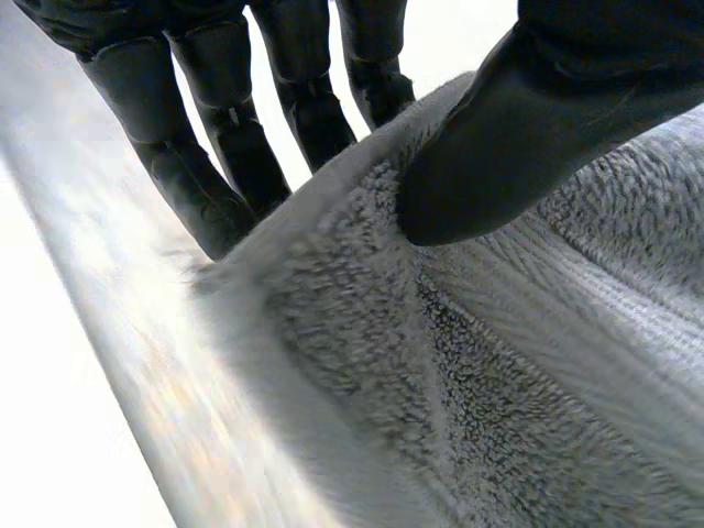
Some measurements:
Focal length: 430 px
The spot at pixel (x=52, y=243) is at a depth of 61.3 cm.
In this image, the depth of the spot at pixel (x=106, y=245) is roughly 61.9 cm.
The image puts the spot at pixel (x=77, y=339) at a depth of 57.7 cm.
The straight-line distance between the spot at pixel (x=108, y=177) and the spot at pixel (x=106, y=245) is 10.3 cm.
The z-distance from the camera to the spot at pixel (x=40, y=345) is 55.0 cm.
